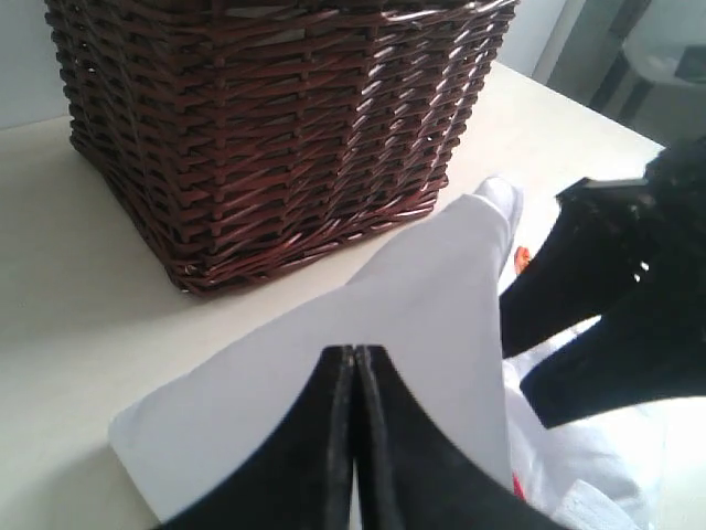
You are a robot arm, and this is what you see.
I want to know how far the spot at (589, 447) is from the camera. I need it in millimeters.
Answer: 333 millimeters.
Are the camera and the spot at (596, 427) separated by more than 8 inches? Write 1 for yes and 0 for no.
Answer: 1
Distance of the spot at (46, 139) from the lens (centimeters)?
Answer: 49.2 centimeters.
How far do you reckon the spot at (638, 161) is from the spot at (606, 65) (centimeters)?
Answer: 168.6 centimeters.
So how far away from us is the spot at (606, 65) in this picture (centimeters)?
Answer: 218.0 centimeters.
